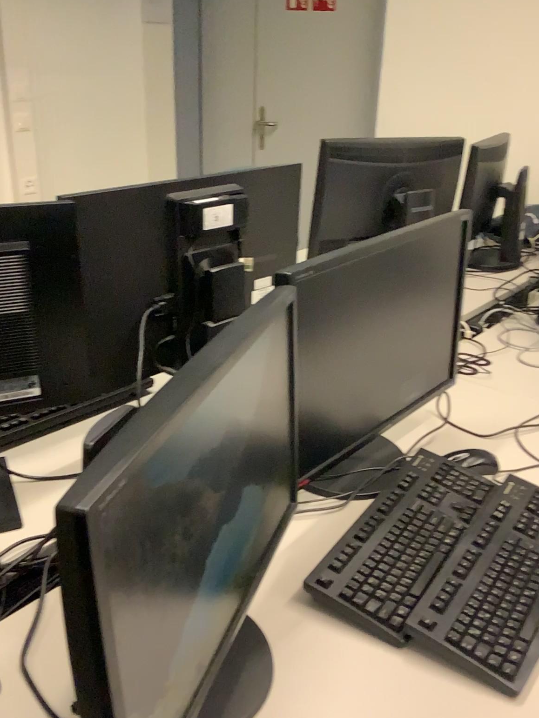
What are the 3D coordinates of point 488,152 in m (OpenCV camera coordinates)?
(0.73, -0.69, 2.49)

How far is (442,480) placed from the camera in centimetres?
131

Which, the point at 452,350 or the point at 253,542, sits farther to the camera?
the point at 452,350

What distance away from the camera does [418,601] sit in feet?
3.37

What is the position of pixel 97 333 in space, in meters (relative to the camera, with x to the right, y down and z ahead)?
(-0.31, -0.05, 1.34)

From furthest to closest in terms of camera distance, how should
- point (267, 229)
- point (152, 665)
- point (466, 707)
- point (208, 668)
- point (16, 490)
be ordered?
point (267, 229) → point (16, 490) → point (466, 707) → point (208, 668) → point (152, 665)

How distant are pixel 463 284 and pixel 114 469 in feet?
7.00

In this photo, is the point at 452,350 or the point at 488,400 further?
the point at 488,400

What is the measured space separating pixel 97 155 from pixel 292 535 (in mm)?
3668

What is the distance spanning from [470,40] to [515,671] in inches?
113

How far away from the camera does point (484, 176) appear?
8.34 feet

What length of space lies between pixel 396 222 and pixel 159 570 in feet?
6.05

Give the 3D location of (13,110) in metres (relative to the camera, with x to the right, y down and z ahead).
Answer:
(-1.32, -1.28, 3.84)

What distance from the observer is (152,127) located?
4551mm

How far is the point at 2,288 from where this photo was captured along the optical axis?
1175mm

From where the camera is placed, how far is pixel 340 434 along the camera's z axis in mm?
1248

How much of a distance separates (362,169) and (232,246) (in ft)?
2.71

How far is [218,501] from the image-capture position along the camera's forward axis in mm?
828

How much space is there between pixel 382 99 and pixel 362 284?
256cm

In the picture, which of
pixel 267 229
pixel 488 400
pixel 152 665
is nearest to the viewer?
pixel 152 665

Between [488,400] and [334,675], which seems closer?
[334,675]

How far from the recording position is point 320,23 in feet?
12.5

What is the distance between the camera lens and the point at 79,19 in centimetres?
403
